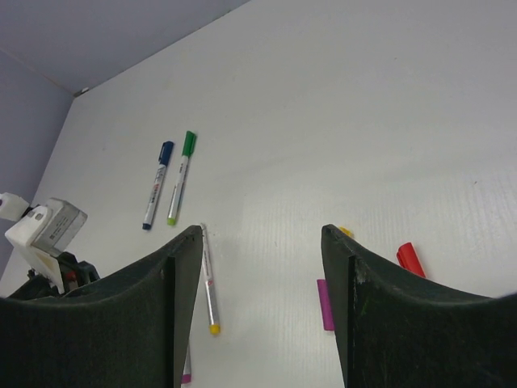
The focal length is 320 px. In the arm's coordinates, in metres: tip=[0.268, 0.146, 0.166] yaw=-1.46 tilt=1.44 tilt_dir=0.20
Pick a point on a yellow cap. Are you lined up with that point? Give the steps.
Yellow cap: at (214, 327)
Where the gripper would land if lowered vertically: (361, 294)
Offset right in the picture ≈ -0.147 m
Offset up in the picture ≈ -0.016 m
Picture right, in the arm's axes = (cos(yaw), sin(yaw)) = (cos(-1.46), sin(-1.46)) = (0.111, -0.994)
Picture up, in the arm's axes = (-sin(yaw), cos(yaw)) = (0.994, 0.111)
Move = offset right · picture right + offset up · picture up = -0.147 · (0.111, -0.994) + (-0.016) · (0.994, 0.111) = (-0.032, 0.144) m
New position = tip + move = (0.268, 0.146) + (-0.032, 0.144) = (0.236, 0.290) m
Distance to move = √((-0.032)² + 0.144²) = 0.148 m
Lined up (within 0.02 m)? 0.148 ≥ 0.02, so no
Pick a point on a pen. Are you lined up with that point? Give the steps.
Pen: at (166, 153)
Where the gripper would land if lowered vertically: (361, 294)
Offset right in the picture ≈ -0.254 m
Offset up in the picture ≈ 0.234 m
Picture right, in the arm's axes = (cos(yaw), sin(yaw)) = (cos(-1.46), sin(-1.46)) = (0.111, -0.994)
Picture up, in the arm's axes = (-sin(yaw), cos(yaw)) = (0.994, 0.111)
Move = offset right · picture right + offset up · picture up = -0.254 · (0.111, -0.994) + 0.234 · (0.994, 0.111) = (0.204, 0.278) m
New position = tip + move = (0.268, 0.146) + (0.204, 0.278) = (0.472, 0.424) m
Distance to move = √(0.204² + 0.278²) = 0.345 m
Lined up (within 0.02 m)? 0.345 ≥ 0.02, so no
